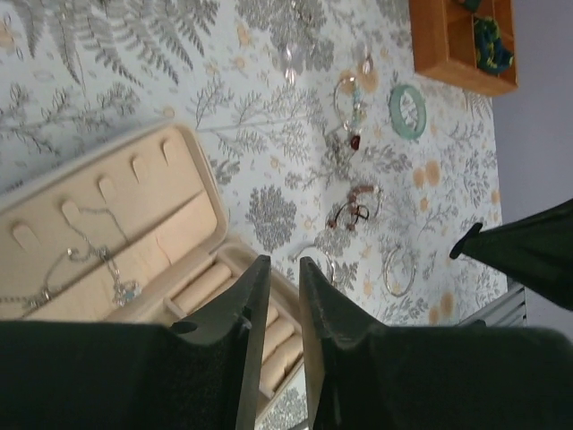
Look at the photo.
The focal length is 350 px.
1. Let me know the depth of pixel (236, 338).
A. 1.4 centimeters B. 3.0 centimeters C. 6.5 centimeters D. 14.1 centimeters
C. 6.5 centimeters
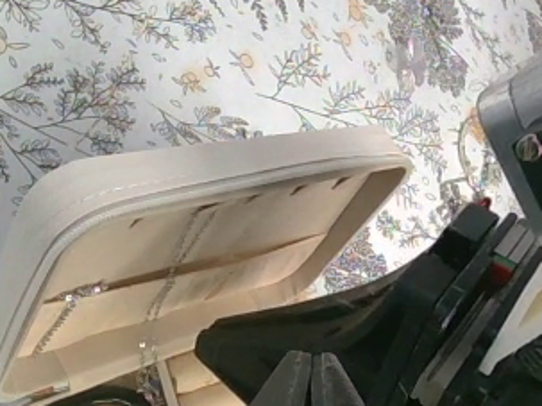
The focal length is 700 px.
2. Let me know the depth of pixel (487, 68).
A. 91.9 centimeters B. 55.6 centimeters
B. 55.6 centimeters
